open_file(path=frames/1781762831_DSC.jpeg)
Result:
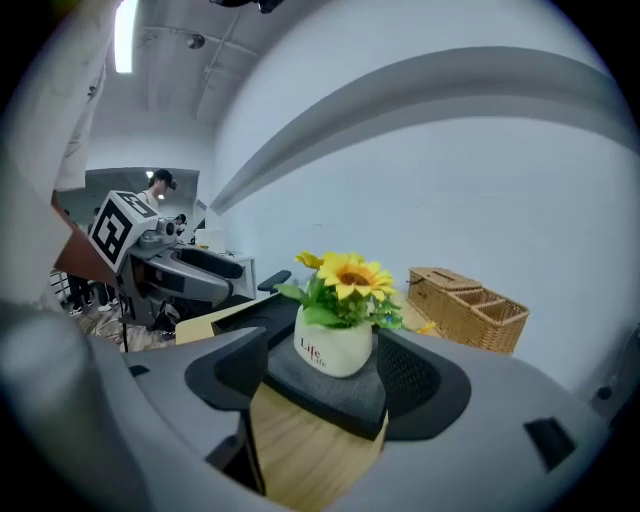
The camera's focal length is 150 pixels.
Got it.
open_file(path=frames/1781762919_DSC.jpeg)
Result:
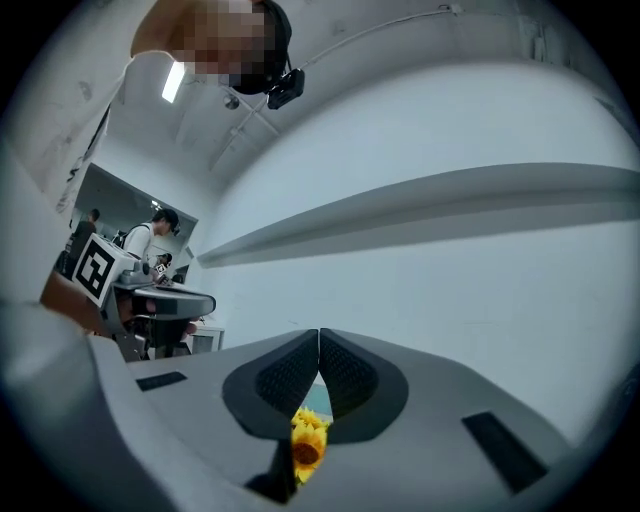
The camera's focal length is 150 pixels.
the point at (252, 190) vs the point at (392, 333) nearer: The point at (392, 333).
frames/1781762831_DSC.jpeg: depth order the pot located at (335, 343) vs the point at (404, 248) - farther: The point at (404, 248).
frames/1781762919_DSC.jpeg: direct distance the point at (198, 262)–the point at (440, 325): 117 inches.
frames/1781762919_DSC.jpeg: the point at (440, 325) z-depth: 14 inches.
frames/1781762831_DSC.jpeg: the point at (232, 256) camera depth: 49 inches.
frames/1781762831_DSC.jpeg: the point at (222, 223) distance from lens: 82 inches.
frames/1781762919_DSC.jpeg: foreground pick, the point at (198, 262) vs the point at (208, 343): The point at (208, 343).
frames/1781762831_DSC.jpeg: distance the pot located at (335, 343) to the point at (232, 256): 53 inches.
